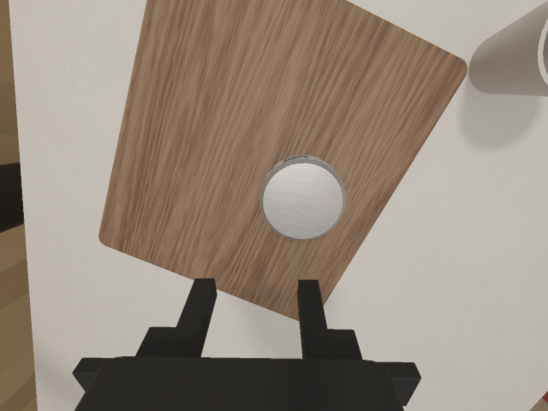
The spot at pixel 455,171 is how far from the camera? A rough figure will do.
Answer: 256mm
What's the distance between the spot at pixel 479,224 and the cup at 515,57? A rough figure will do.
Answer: 171mm
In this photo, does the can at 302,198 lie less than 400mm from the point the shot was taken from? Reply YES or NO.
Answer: YES
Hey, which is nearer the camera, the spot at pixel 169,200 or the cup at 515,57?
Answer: the cup at 515,57
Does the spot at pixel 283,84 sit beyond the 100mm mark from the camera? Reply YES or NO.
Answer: YES
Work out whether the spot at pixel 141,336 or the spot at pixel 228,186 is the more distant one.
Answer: the spot at pixel 141,336
